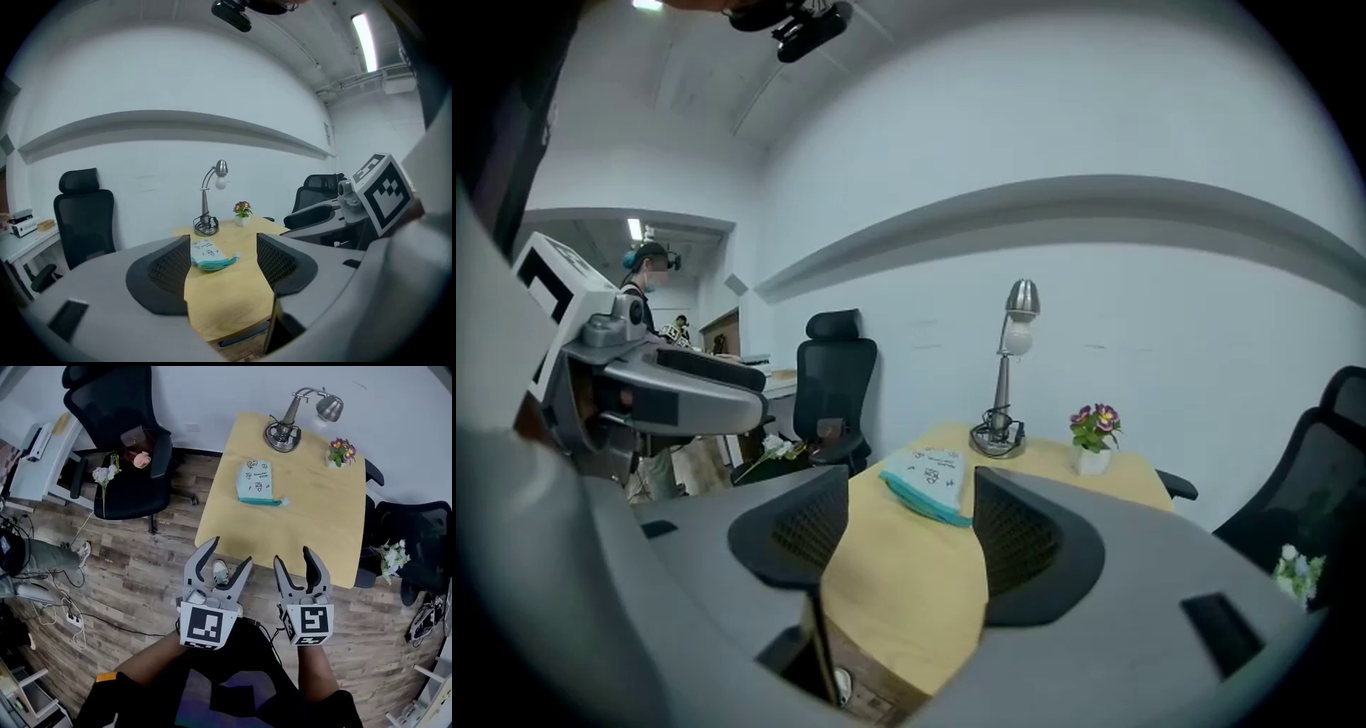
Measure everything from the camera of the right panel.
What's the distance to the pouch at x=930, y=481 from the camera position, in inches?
roughly 12.7 inches
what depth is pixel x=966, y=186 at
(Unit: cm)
roughly 59.1 centimeters
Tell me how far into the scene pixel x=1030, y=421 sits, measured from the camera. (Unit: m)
roughly 0.713 meters
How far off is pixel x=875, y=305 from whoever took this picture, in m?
roughly 1.049 meters
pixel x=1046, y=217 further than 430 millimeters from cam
yes
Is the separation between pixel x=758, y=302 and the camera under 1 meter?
no
